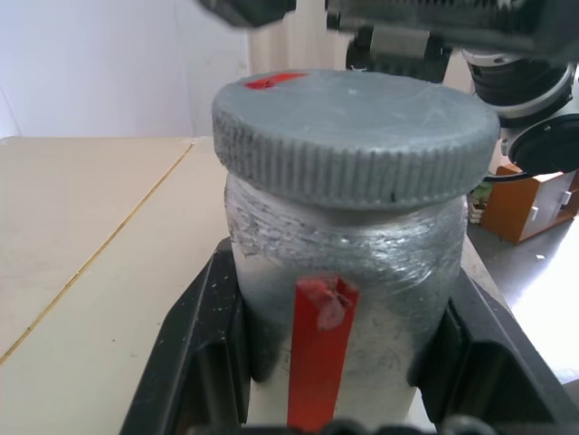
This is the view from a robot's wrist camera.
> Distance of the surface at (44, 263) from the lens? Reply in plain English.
The image puts the surface at (44, 263) at a depth of 34 centimetres.
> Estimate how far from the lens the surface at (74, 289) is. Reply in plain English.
The range from the camera to the surface at (74, 289) is 31 centimetres.
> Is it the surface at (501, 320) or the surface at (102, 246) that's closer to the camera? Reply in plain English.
Of the surface at (501, 320) and the surface at (102, 246), the one in front from the camera's view is the surface at (501, 320).
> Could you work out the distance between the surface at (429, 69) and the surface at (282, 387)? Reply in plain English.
The Euclidean distance from the surface at (429, 69) to the surface at (282, 387) measures 9 centimetres.
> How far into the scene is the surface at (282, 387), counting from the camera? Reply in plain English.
The surface at (282, 387) sits 7 centimetres from the camera.
